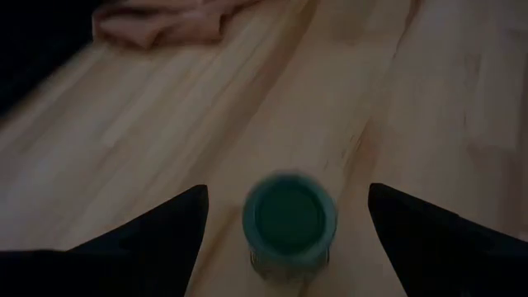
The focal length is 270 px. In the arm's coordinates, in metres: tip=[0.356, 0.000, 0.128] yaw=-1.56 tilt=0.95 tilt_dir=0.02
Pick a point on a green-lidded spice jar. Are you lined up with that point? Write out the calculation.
Green-lidded spice jar: at (290, 219)
Where the gripper would land if lowered straight down: (288, 217)
Error right in the picture ≈ 0.001 m
Error up in the picture ≈ -0.001 m
Picture right, in the arm's axes = (cos(yaw), sin(yaw)) = (cos(-1.56), sin(-1.56)) = (0.011, -1.000)
Picture up, in the arm's axes = (-sin(yaw), cos(yaw)) = (1.000, 0.011)
Move = error right × picture right + error up × picture up = 0.001 × (0.011, -1.000) + (-0.001) × (1.000, 0.011) = (-0.001, -0.001) m
Target = tip + move = (0.356, 0.000) + (-0.001, -0.001) = (0.355, -0.001) m
Distance to move = √((-0.001)² + (-0.001)²) = 0.001 m
Lined up (within 0.02 m)? 0.001 < 0.02, so yes
